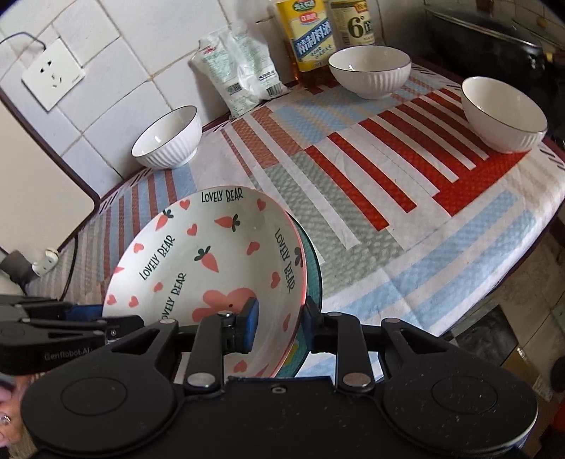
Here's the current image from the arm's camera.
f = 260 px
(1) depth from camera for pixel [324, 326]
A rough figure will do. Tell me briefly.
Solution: Depth: 10 cm.
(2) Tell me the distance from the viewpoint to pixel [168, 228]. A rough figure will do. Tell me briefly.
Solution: Close to 22 cm.
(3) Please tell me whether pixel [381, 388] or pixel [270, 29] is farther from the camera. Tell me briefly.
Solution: I'd go with pixel [270, 29].
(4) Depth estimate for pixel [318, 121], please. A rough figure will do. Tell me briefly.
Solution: Looks like 32 cm.
